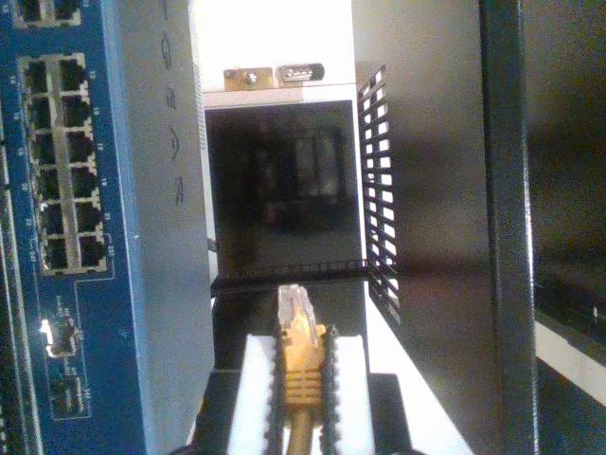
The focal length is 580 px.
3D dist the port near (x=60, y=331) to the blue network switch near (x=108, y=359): 2.3 centimetres.
